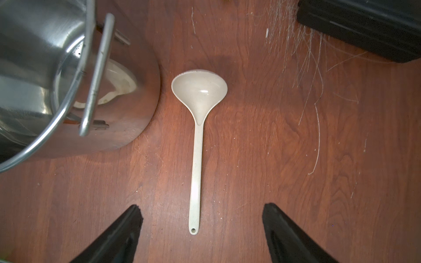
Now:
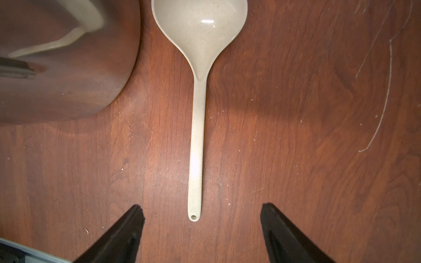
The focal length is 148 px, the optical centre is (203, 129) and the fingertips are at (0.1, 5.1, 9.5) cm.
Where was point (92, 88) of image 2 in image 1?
[120, 129]
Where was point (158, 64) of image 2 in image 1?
[170, 113]
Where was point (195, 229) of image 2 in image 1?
[194, 242]
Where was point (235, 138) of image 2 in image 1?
[224, 165]
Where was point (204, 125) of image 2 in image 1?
[202, 156]
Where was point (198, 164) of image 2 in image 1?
[197, 185]
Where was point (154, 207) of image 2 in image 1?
[160, 224]
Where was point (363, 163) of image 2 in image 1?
[313, 182]
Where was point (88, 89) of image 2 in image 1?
[117, 130]
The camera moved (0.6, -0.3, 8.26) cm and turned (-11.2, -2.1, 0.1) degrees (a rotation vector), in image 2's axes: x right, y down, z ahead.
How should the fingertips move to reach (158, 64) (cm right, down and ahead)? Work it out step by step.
Match in image 1: (170, 113)
Lens distortion: small, but non-square pixels can throw off triangulation
Estimated depth ≈ 20.0 cm
Right of the camera ≈ -6.1 cm
Down from the camera ≈ -8.1 cm
From the fingertips = (right, down, depth) - fingertips = (-6.1, -8.1, 20.0) - (0.1, 5.1, 9.5) = (-6.2, -13.2, 10.5) cm
Between the fingers? no
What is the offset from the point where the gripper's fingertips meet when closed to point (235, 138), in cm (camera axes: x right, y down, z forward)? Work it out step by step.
Match in image 1: (224, 165)
Lens distortion: small
Corrected for the turn = (224, 165) rotated by (11.2, 2.1, -0.1) degrees = (229, 135)
Parallax in x = 229 - 235 = -6 px, too small to triangulate
Estimated depth ≈ 19.7 cm
Right of the camera = (x - centre x) × depth / focal length = (235 - 203) × 19.7 / 148 = 4.3 cm
Down from the camera = (y - centre y) × depth / focal length = (138 - 129) × 19.7 / 148 = 1.2 cm
From the fingertips = (right, down, depth) - fingertips = (4.3, 1.2, 19.7) - (0.1, 5.1, 9.5) = (4.2, -3.9, 10.2) cm
Between the fingers? no
